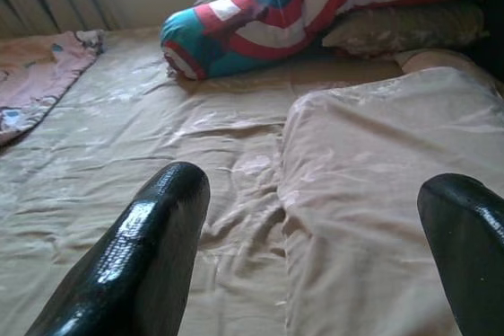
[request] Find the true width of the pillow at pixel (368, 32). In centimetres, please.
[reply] Somewhere near 10.1 centimetres.
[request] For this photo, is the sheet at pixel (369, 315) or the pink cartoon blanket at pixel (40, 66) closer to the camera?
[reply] The sheet, I think.
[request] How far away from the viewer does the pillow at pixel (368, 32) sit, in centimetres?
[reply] I'd say 91.9 centimetres.
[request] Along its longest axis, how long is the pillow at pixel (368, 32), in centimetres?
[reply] It measures roughly 39.7 centimetres.
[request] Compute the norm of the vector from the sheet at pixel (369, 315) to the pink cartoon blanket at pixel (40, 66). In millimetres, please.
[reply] Straight line: 1298 millimetres.
